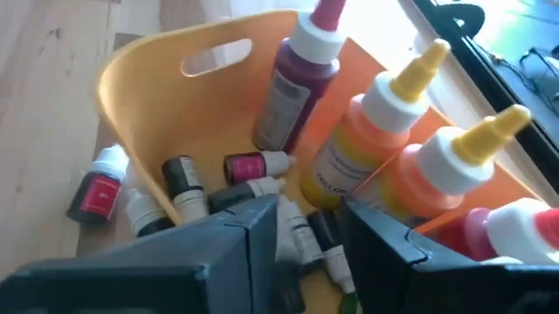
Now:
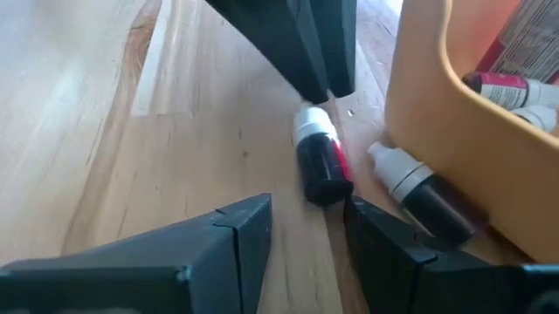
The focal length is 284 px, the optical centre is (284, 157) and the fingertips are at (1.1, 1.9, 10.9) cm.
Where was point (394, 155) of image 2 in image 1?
[142, 200]
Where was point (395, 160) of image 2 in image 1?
[140, 204]
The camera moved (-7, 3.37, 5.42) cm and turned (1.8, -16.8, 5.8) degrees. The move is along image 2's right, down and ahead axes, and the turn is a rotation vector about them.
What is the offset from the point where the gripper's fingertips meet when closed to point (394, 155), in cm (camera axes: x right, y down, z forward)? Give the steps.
Match in image 1: (142, 200)
Lens distortion: small
Corrected for the turn = (142, 200) rotated by (-1.8, 16.8, -5.8) degrees = (239, 214)
Parallax in x = 239 - 394 = -155 px
Pixels from centre = 239 - 284 = -45 px
Depth = (focal length * move right - pixels from centre * move ahead) / parallax = (284 * (-7) - (-45) * 5.42) / (-155) = (-1988 - (-243.9)) / (-155) = -1744.1 / (-155) = 11.3 cm
Right of the camera = (x - centre x) * depth / focal length = (394 - 284) * 11.3 / 284 = 4.4 cm
Down from the camera = (y - centre y) * depth / focal length = (155 - 157) * 11.3 / 284 = -0.1 cm
Offset = (right, down, depth) - fingertips = (4.4, -0.1, 11.3) - (1.1, 1.9, 10.9) = (3.3, -2.0, 0.4) cm
Between the fingers? maybe
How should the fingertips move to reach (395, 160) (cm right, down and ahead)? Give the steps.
Match in image 1: (140, 204)
Lens distortion: small
Corrected for the turn = (140, 204) rotated by (-1.8, 16.8, -5.8) degrees = (238, 218)
Parallax in x = 238 - 395 = -157 px
Pixels from centre = 238 - 284 = -46 px
Depth = (focal length * move right - pixels from centre * move ahead) / parallax = (284 * (-7) - (-46) * 5.42) / (-157) = (-1988 - (-249.32)) / (-157) = -1738.68 / (-157) = 11.1 cm
Right of the camera = (x - centre x) * depth / focal length = (395 - 284) * 11.1 / 284 = 4.3 cm
Down from the camera = (y - centre y) * depth / focal length = (160 - 157) * 11.1 / 284 = 0.1 cm
Offset = (right, down, depth) - fingertips = (4.3, 0.1, 11.1) - (1.1, 1.9, 10.9) = (3.2, -1.8, 0.2) cm
Between the fingers? maybe
